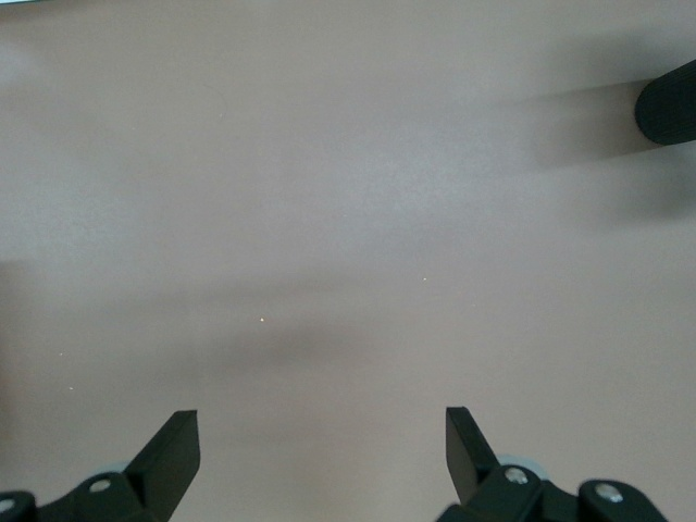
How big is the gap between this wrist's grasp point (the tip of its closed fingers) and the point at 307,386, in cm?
48.9

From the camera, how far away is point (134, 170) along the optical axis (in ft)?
1.99

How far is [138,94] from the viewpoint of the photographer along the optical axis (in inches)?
23.39

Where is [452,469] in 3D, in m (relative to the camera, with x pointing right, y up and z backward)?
(0.034, -0.069, -0.140)

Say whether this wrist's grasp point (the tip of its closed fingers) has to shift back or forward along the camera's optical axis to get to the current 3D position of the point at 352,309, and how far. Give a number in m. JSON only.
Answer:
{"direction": "forward", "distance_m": 0.456}

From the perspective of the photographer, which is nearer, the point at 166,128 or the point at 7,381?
the point at 166,128

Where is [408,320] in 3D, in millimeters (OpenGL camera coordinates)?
(85, -85, -621)

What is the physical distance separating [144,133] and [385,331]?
0.45 meters

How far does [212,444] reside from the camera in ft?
2.12

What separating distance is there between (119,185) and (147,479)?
0.59 meters

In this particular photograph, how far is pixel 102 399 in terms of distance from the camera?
0.64 meters

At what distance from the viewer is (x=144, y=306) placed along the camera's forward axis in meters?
0.62

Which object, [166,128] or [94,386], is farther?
[94,386]

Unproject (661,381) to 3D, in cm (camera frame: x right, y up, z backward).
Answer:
(46.6, -17.7, -62.4)

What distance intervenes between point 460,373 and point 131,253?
0.52 m

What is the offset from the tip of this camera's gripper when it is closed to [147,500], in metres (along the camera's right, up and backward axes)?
(-0.033, 0.008, 0.074)

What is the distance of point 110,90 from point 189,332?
1.199 ft

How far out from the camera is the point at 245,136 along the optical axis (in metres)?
0.60

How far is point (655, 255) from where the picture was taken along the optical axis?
1.985 feet

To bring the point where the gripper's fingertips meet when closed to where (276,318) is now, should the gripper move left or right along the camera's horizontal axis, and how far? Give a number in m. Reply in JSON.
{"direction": "left", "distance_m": 0.099}

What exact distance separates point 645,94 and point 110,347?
84.8cm

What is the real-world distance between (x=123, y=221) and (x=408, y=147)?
0.43 m

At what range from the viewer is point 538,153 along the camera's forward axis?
23.38 inches

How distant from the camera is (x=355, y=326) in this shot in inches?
24.52

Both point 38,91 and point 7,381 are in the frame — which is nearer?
point 38,91
